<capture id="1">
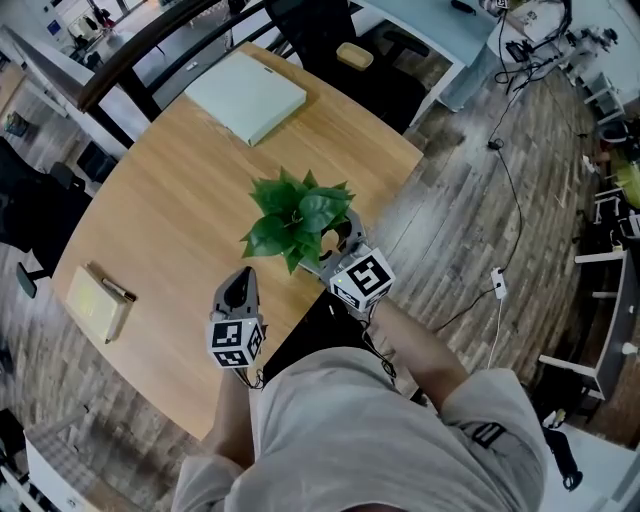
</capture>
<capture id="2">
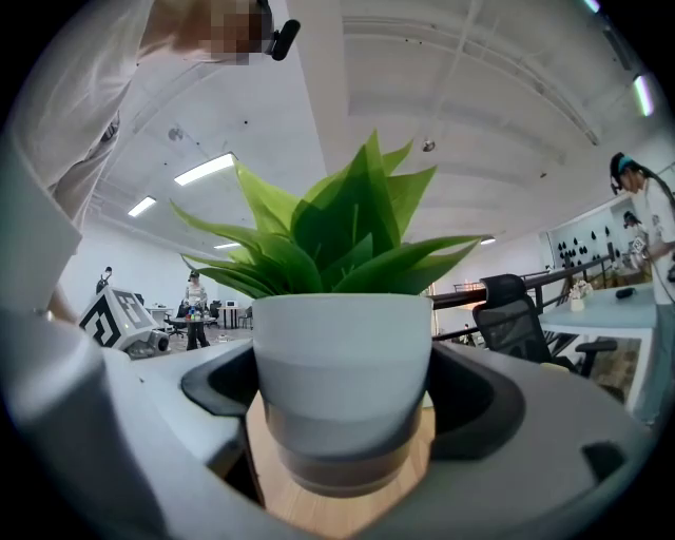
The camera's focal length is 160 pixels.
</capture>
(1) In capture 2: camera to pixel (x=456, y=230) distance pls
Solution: I'd estimate 17.8 ft.
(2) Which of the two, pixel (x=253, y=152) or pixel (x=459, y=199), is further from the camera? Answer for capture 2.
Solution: Pixel (x=459, y=199) is farther.
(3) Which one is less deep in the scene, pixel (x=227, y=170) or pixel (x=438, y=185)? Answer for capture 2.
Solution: That's pixel (x=227, y=170).
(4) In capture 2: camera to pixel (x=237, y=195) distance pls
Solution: 11.4 ft or so.
